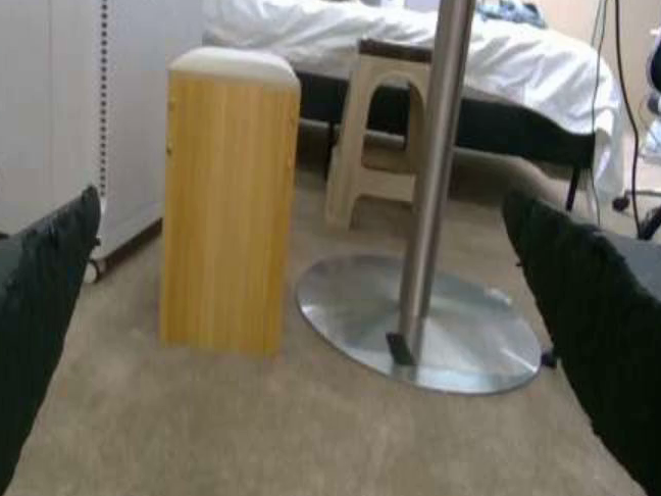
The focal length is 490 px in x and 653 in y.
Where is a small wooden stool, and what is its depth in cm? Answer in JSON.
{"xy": [234, 100], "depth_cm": 87.7}
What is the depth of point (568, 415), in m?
0.909
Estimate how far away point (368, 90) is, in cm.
161.5
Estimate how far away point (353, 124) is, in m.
1.614
